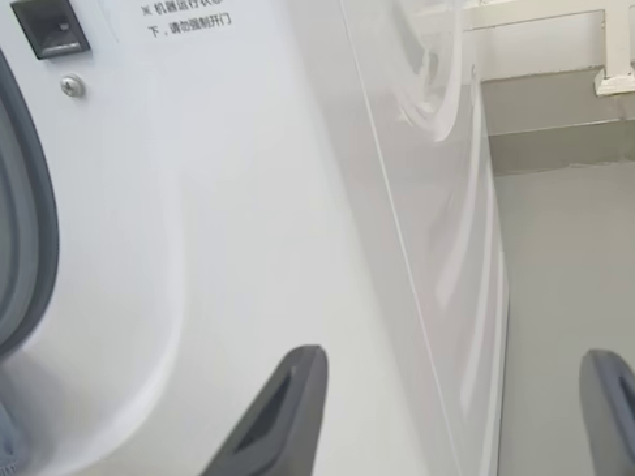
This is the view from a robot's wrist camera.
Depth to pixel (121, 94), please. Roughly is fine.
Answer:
Looks like 10 in.
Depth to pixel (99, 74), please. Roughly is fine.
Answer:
Looks like 10 in.
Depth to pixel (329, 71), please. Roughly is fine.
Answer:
Looks like 9 in.
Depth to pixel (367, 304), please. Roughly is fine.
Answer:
Looks like 10 in.
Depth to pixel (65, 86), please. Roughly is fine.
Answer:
Looks like 10 in.
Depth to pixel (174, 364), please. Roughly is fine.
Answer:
Looks like 12 in.
